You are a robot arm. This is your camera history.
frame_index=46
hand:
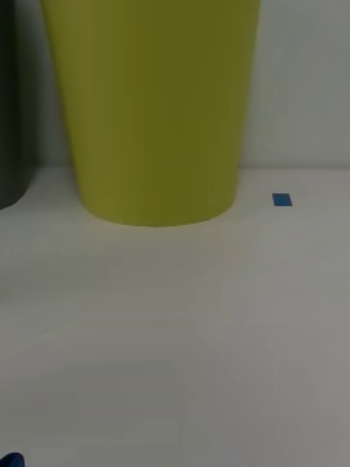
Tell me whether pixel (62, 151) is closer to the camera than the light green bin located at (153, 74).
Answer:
No.
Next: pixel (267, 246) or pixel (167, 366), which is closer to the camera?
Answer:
pixel (167, 366)
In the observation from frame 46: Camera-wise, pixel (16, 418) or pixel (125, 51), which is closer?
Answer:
pixel (16, 418)
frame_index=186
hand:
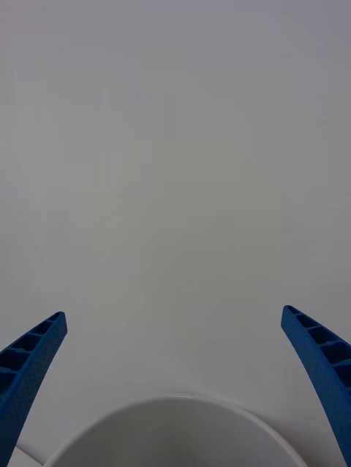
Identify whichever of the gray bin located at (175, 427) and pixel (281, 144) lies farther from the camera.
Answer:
gray bin located at (175, 427)
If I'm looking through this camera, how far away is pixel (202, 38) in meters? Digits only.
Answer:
0.219
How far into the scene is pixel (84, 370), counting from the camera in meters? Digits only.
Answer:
0.361
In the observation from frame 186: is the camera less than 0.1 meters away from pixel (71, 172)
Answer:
No.
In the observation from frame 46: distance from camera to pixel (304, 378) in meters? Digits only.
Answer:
0.328
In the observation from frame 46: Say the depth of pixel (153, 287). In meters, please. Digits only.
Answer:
0.431
